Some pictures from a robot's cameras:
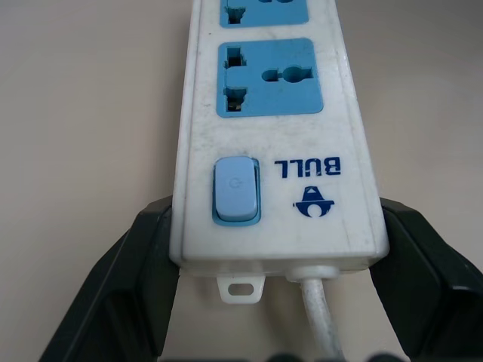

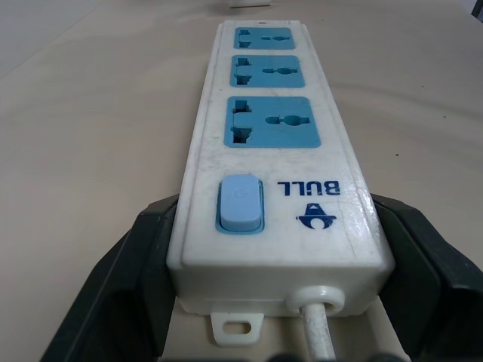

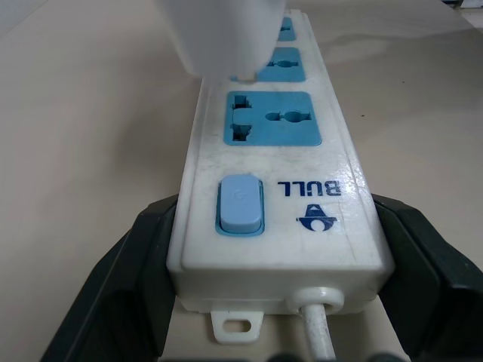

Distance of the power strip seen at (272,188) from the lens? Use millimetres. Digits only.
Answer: 88
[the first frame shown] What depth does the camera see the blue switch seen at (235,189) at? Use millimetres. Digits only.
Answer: 78
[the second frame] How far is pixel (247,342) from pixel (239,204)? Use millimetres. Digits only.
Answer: 41
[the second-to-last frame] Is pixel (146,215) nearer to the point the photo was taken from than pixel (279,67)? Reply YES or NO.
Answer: YES
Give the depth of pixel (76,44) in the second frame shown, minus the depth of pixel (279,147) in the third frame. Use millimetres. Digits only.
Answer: 161
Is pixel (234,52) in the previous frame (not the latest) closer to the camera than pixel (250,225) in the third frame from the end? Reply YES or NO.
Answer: NO
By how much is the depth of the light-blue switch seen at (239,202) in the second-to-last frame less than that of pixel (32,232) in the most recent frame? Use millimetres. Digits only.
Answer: 36
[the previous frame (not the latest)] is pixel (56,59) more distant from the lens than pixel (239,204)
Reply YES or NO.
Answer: YES
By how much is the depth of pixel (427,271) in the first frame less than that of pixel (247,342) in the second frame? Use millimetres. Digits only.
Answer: 22
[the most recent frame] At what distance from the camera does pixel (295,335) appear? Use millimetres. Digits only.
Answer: 91
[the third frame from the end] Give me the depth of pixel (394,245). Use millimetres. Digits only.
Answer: 73
